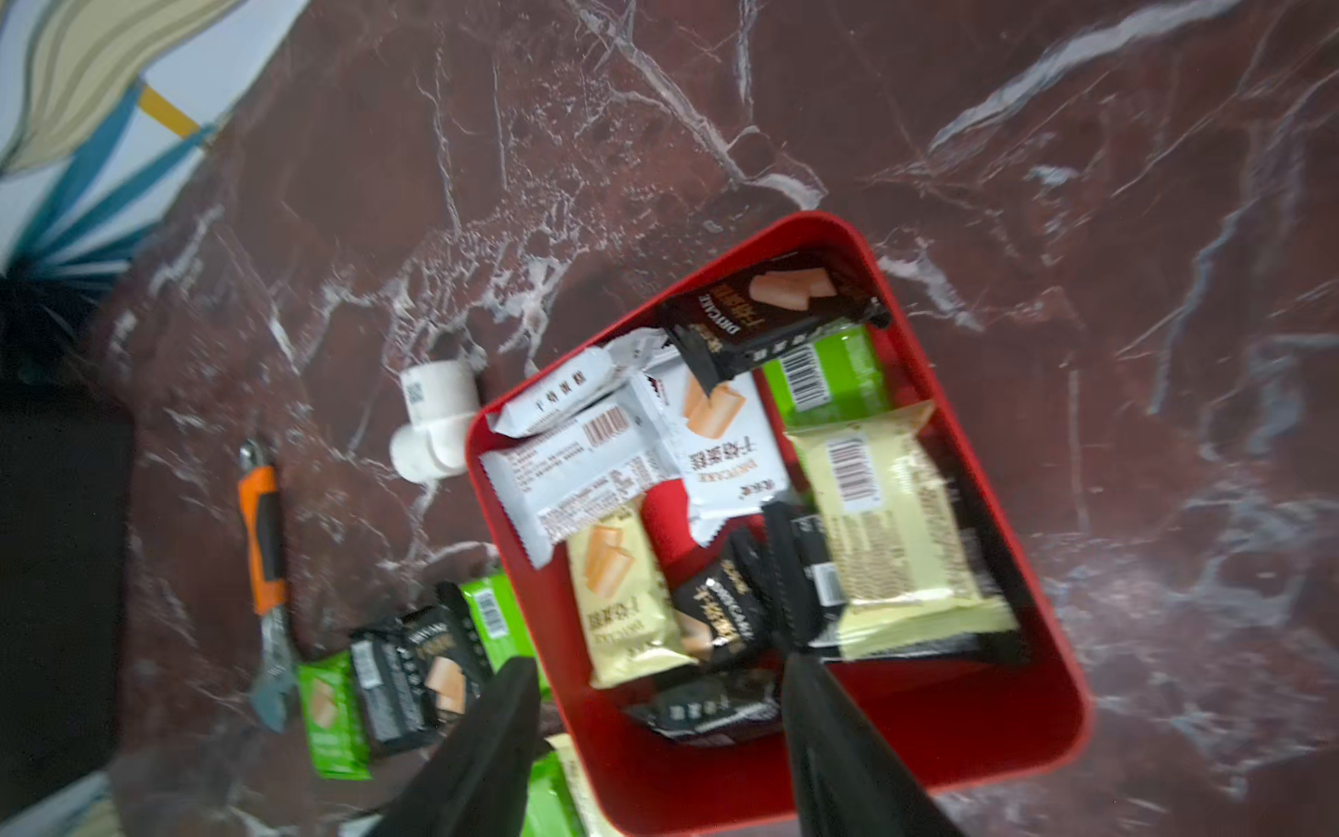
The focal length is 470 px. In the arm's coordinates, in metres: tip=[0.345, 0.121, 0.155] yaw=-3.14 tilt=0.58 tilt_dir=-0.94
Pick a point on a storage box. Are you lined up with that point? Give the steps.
Storage box: at (1015, 731)
Spot straight below the gripper: (762, 530)
Gap right in the picture ≈ 0.090 m
Gap up in the picture ≈ -0.050 m
Picture right, in the arm's axes = (cos(yaw), sin(yaw)) = (cos(-3.14), sin(-3.14)) = (-1.000, -0.002)
Picture up, in the arm's axes = (-sin(yaw), cos(yaw)) = (0.002, -1.000)
Move = gap right · picture right + gap up · picture up = 0.090 · (-1.000, -0.002) + (-0.050) · (0.002, -1.000) = (-0.090, 0.050) m
Goal = tip + move = (0.345, 0.121) + (-0.090, 0.050) = (0.255, 0.171) m
Length of the move = √((-0.090)² + 0.050²) = 0.103 m
Lined up (within 0.02 m)? 0.103 ≥ 0.02, so no
